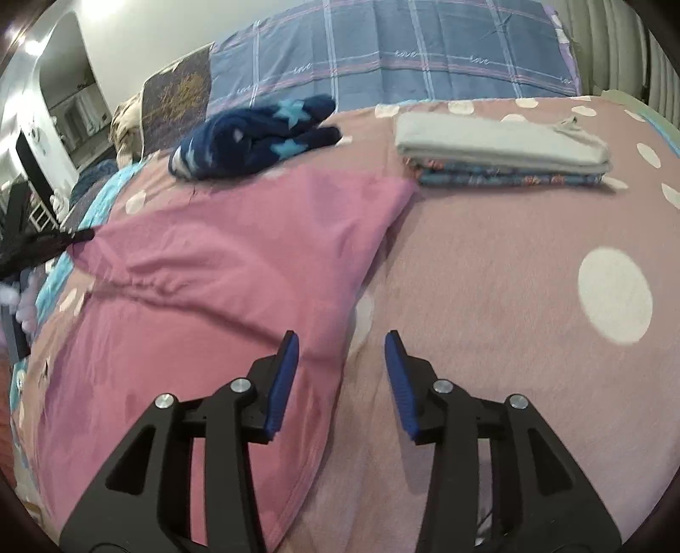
Pixel 419,331 appears at a camera distance of 12.9 cm.
The nearer to the camera, of pixel 207,141 and pixel 360,251, is pixel 360,251.
Pixel 207,141 and pixel 166,111 are 105.0 cm apart.
By my estimate, pixel 166,111 is 85.2 cm from the camera.
Measured point to point, pixel 301,435 and pixel 360,251 are 11.4 cm apart.
Checking pixel 301,435 against pixel 399,180, the farther from the camera turns out to be pixel 399,180.
The depth of pixel 269,211 is 23.7 cm.
